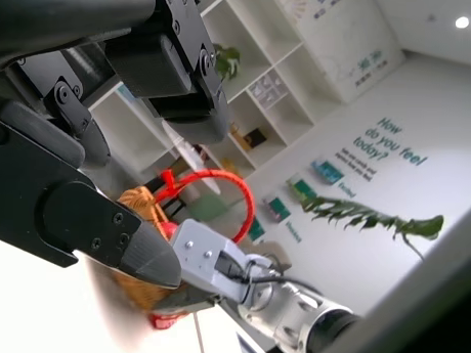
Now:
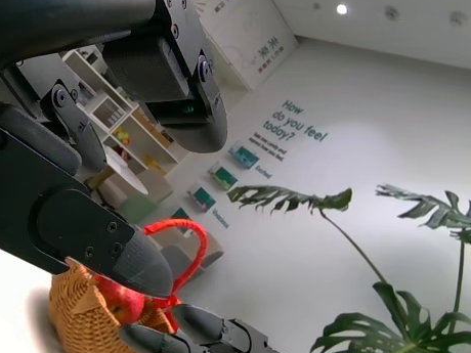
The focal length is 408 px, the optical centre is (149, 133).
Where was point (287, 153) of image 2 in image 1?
[376, 174]
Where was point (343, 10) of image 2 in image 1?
[463, 24]
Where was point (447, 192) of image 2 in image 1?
out of view
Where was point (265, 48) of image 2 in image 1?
[366, 61]
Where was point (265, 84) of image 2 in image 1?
[361, 98]
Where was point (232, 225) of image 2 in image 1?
[305, 239]
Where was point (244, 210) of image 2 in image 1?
[317, 222]
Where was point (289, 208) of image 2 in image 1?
[365, 225]
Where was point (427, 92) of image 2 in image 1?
out of view
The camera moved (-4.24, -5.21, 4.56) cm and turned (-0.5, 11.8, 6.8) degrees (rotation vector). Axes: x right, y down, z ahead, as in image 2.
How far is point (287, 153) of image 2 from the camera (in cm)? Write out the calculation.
In image 1: (376, 174)
Lens distortion: small
Corrected for the turn = (376, 174) rotated by (0.5, -11.8, -6.8) degrees = (279, 147)
Disparity in x = 279 - 287 = -8 px, too small to triangulate
Estimated depth ~ 333.1 cm
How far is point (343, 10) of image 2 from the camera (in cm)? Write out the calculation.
In image 1: (463, 24)
Lens distortion: small
Corrected for the turn = (463, 24) rotated by (0.5, -11.8, -6.8) degrees = (334, 6)
Disparity in x = 334 - 343 = -9 px, too small to triangulate
Estimated depth ~ 320.2 cm
